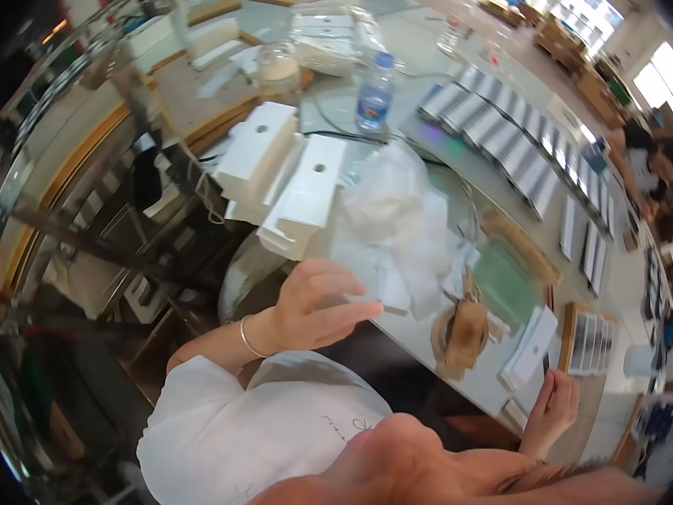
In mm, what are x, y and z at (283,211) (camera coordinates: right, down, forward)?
(-73, -56, 349)

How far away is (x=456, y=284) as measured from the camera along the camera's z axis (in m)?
0.404

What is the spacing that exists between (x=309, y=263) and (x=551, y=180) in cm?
45.4

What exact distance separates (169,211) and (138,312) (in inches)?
17.95

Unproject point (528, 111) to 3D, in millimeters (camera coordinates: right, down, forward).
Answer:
(423, -318, 395)

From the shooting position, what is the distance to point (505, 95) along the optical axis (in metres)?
0.399

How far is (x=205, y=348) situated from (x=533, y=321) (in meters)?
0.576

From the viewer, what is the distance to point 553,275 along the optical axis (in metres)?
0.360

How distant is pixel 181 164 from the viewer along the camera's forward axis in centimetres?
54.5

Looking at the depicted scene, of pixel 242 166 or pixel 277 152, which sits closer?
pixel 242 166

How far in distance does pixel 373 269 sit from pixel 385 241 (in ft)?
0.156

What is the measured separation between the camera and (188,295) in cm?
97.2

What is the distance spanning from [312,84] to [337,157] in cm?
28.6

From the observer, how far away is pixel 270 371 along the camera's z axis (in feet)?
1.570

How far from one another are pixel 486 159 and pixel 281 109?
0.344m

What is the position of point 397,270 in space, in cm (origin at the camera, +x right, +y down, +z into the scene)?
(9.3, 2.7, 39.0)

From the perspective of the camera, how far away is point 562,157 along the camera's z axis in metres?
0.365

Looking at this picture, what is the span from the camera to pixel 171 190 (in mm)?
486

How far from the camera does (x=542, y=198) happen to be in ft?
1.068
